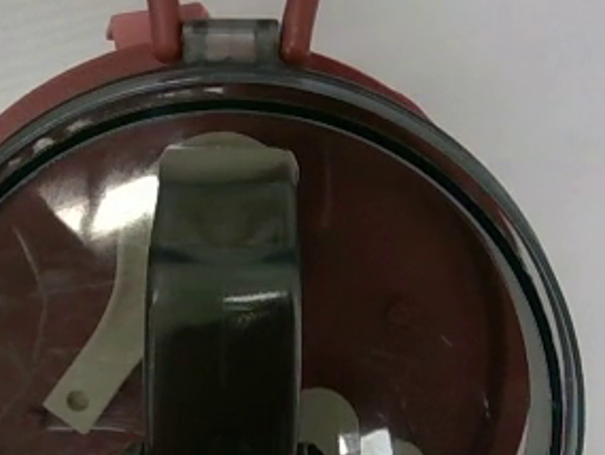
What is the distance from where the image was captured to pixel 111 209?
0.536 ft

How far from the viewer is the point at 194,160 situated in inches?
5.75

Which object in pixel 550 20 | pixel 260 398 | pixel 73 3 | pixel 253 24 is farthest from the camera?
pixel 550 20

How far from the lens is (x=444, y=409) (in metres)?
0.179

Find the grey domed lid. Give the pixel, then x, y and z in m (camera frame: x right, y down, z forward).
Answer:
(412, 311), at (0.023, 0.018, 0.176)

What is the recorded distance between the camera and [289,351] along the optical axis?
12.6 cm

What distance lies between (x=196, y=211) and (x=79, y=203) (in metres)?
0.036

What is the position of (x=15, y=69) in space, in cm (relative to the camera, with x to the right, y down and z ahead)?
(-11.4, -6.3, 33.4)

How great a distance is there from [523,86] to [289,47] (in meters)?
0.226

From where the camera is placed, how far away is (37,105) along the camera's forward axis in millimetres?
157

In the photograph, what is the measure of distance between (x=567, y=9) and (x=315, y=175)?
0.779 ft

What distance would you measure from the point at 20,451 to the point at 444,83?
245mm

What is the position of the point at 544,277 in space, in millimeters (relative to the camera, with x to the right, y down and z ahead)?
(47, 10, 165)

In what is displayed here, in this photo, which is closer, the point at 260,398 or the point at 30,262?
the point at 260,398

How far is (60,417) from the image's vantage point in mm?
171

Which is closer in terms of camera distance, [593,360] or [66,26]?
[66,26]

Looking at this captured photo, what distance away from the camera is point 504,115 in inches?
14.24

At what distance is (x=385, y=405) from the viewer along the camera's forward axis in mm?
178
